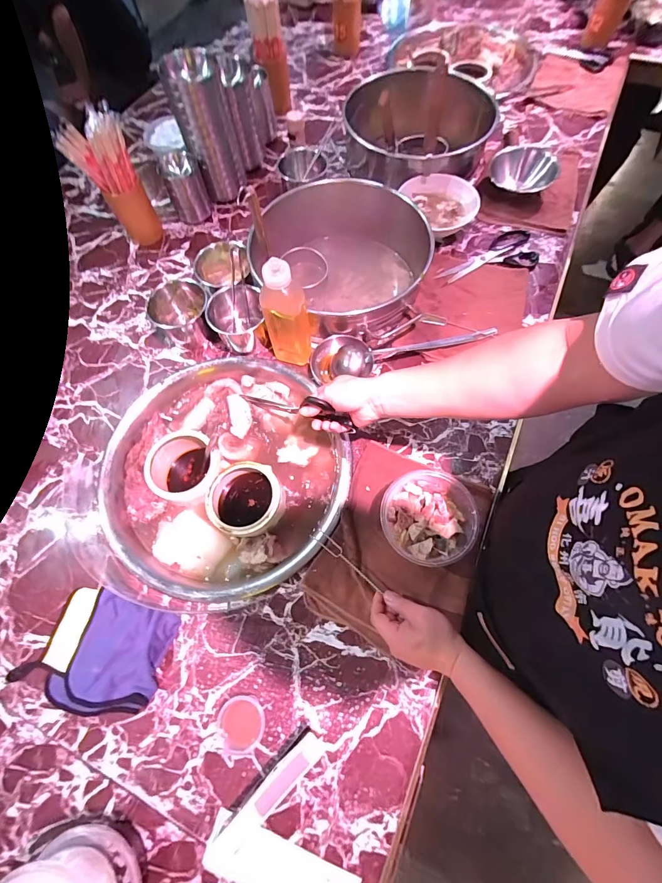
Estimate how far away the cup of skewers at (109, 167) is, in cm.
75.9
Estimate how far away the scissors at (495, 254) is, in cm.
78.5
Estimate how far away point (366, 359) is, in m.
0.65
